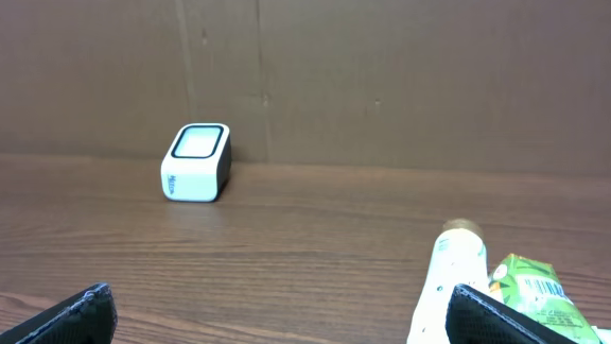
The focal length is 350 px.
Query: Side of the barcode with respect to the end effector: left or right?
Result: right
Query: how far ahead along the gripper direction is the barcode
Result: 0.140 m
